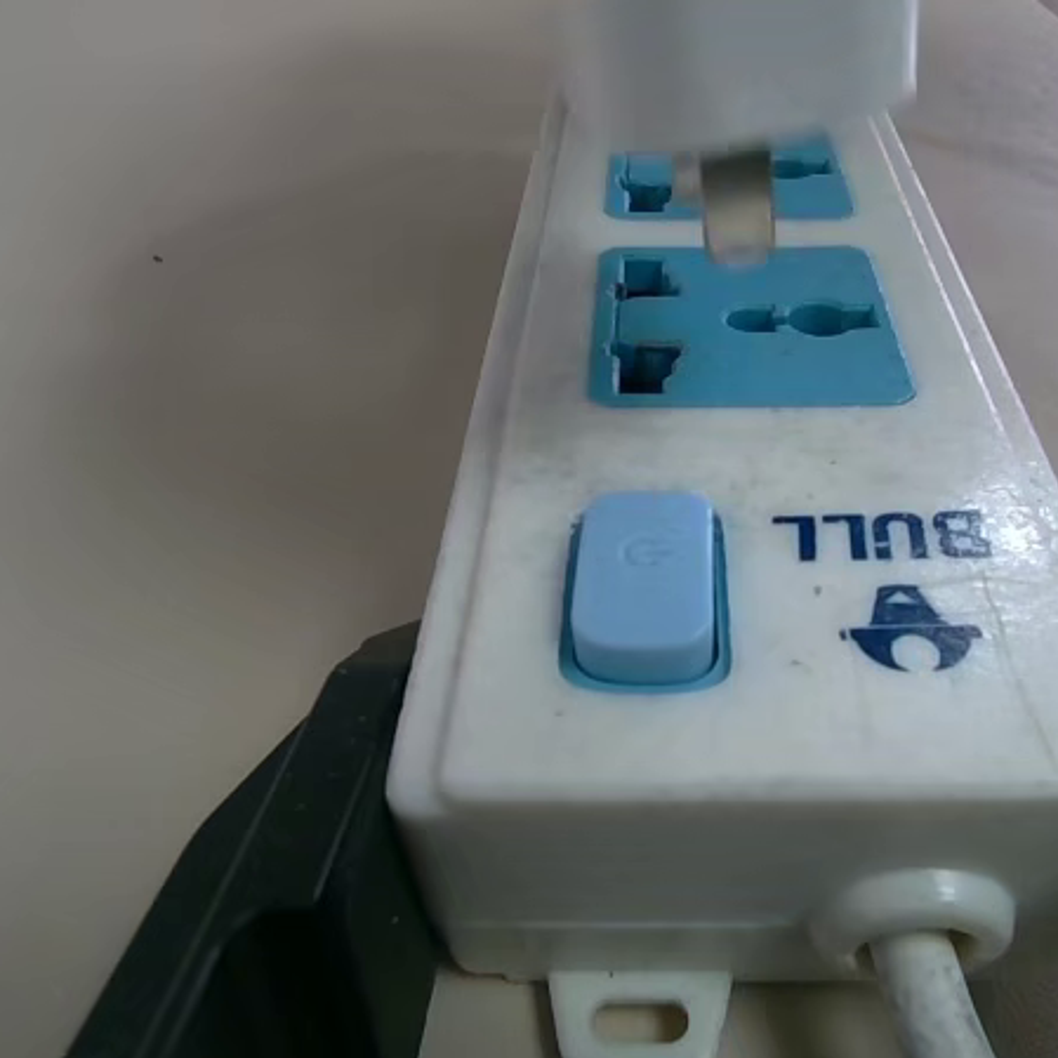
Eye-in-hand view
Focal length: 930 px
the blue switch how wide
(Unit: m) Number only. 0.011
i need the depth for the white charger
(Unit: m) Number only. 0.063
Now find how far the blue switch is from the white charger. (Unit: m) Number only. 0.039
